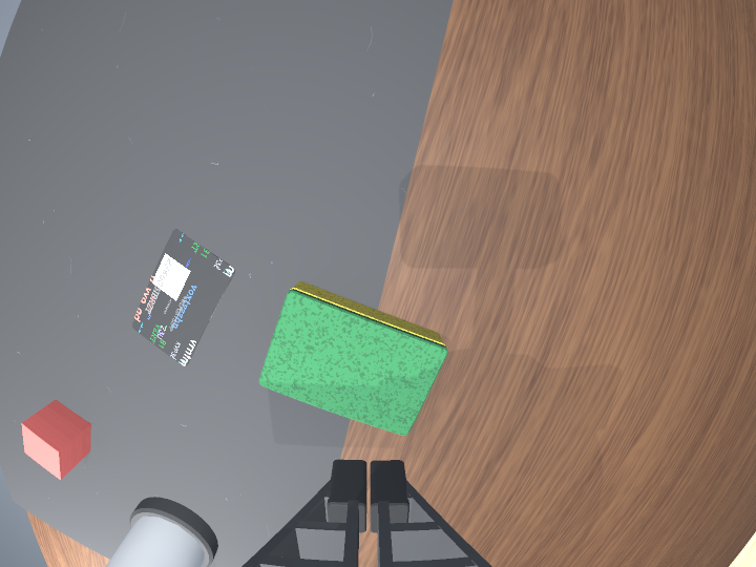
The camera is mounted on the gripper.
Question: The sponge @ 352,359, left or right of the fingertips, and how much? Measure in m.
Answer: Roughly 0.010 m left.

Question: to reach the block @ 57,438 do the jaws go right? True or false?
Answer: False

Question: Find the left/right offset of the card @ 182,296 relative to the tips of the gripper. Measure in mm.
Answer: Best guess: 130 mm left.

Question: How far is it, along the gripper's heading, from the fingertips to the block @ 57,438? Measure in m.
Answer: That'd be 0.100 m.

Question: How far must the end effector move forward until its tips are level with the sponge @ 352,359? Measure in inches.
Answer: Still 4.2 in.

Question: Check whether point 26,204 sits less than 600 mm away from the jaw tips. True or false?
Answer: True

